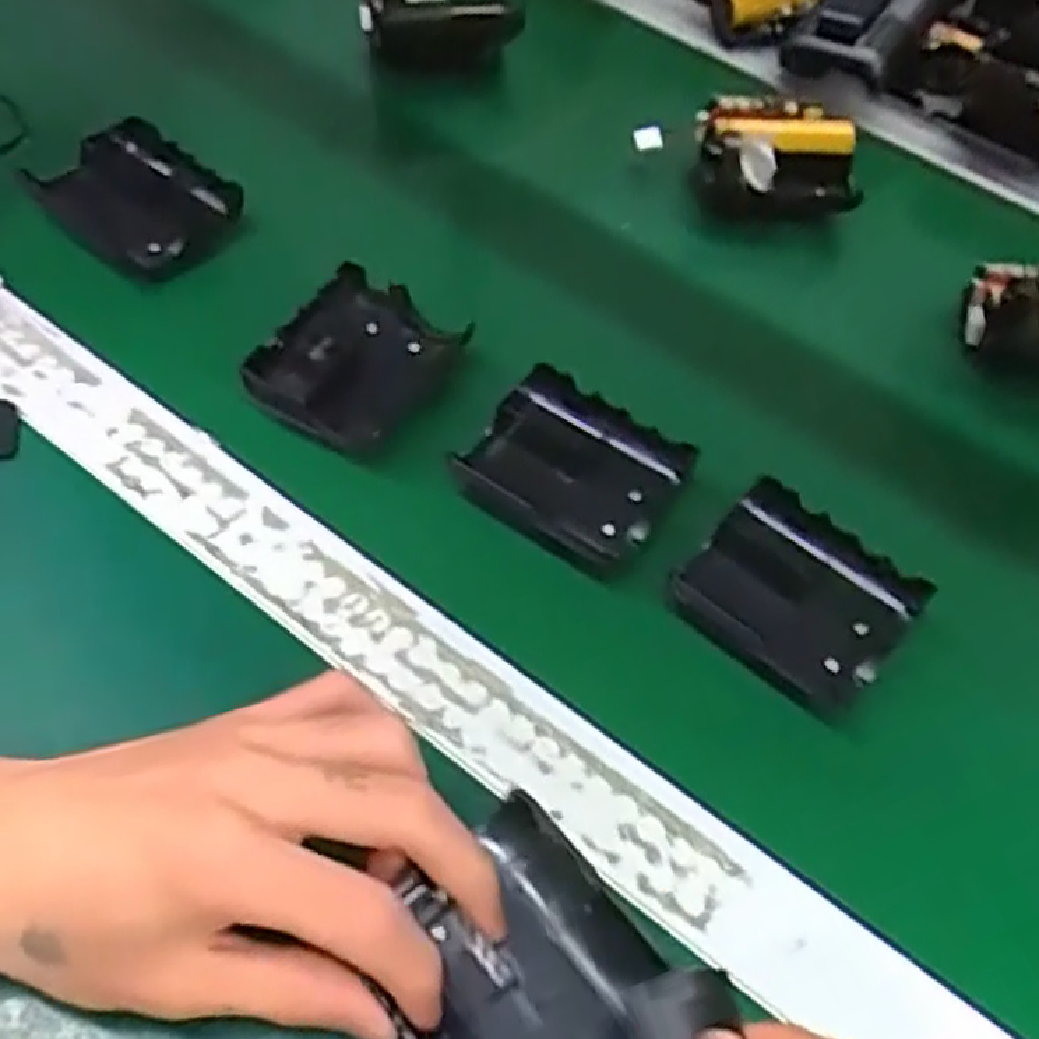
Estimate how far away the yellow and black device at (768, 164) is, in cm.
54.7
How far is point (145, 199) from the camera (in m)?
0.476
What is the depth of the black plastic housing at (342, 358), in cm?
44.0
